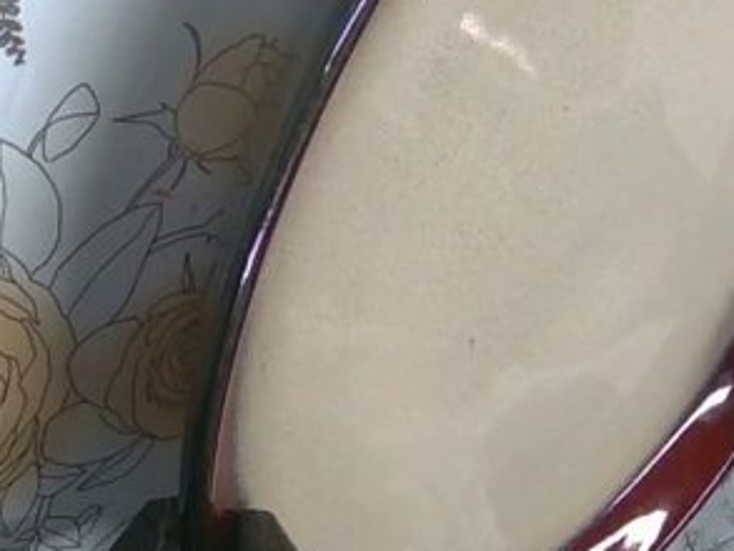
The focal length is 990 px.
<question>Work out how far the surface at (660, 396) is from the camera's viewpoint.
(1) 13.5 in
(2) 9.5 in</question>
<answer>2</answer>
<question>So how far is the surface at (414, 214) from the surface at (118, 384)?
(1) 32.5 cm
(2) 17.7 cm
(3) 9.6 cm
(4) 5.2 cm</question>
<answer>4</answer>
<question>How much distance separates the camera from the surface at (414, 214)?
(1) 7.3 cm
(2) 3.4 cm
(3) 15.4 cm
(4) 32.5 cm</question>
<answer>3</answer>
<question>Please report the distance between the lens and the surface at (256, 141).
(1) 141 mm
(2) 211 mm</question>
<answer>1</answer>
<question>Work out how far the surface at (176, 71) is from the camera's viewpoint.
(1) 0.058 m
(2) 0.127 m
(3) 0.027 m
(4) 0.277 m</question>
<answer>2</answer>
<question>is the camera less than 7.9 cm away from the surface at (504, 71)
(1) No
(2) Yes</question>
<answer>1</answer>
